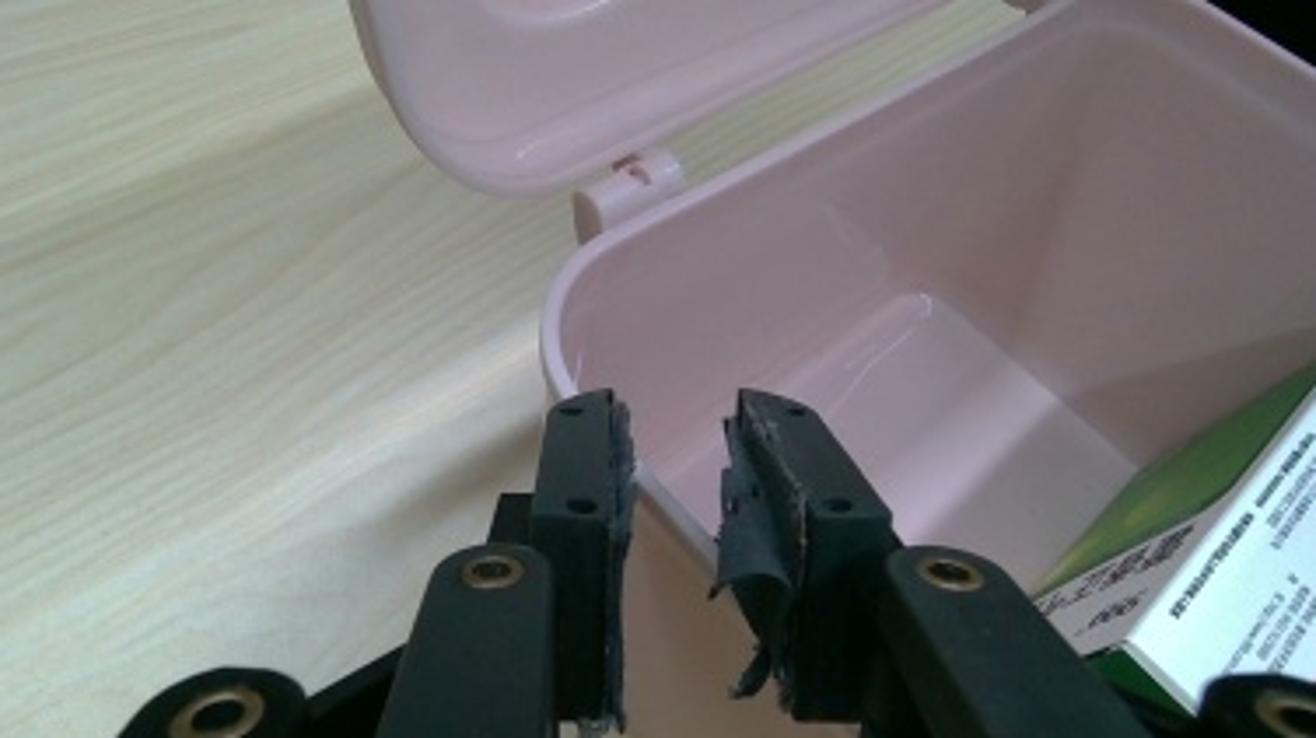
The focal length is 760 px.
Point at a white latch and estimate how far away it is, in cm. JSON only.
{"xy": [645, 180], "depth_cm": 13.1}
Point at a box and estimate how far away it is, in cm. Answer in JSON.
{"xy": [1198, 585], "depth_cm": 14.8}
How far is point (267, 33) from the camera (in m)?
0.334
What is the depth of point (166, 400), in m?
0.239
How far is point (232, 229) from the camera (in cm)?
27.7
